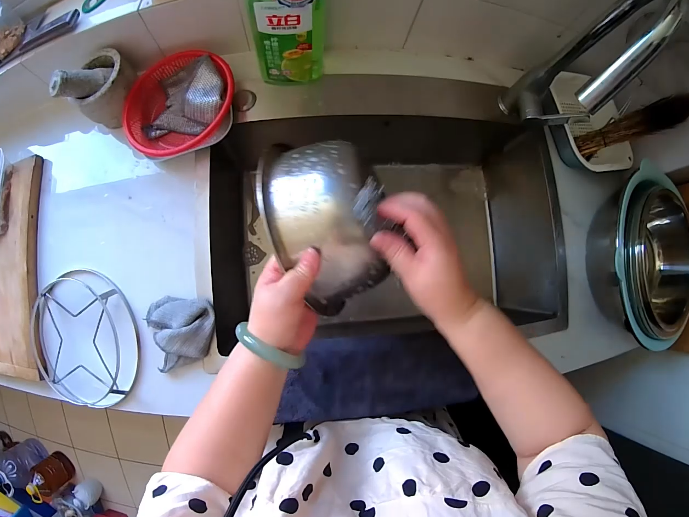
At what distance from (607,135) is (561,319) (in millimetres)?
329

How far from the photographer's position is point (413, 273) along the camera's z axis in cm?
28.4

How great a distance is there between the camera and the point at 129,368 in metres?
0.404

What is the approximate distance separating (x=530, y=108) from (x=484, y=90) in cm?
14.2

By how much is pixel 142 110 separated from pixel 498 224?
2.335 ft

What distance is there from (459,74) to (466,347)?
469 mm

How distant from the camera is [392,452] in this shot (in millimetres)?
290

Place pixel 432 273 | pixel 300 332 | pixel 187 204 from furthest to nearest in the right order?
pixel 187 204 > pixel 300 332 > pixel 432 273

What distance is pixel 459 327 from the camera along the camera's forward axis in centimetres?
28.6

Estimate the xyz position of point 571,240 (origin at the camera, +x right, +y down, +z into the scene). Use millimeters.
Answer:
(393, -32, 489)

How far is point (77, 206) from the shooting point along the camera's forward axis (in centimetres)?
42.2

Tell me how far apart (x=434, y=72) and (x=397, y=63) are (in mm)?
66

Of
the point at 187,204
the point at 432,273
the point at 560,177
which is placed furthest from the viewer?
the point at 560,177

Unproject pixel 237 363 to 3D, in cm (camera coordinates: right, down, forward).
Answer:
(-9.9, 9.7, 29.1)

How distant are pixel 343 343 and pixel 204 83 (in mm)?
403

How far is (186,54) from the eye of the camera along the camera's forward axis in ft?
1.290

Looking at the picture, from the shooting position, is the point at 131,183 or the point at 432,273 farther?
the point at 131,183

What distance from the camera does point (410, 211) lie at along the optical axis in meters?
0.282

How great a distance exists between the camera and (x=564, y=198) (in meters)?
0.497

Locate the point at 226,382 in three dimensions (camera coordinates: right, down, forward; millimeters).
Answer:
(-109, 114, 283)

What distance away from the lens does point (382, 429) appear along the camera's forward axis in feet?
1.094

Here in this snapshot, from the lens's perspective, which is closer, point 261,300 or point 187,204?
point 261,300

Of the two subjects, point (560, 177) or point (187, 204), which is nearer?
point (187, 204)
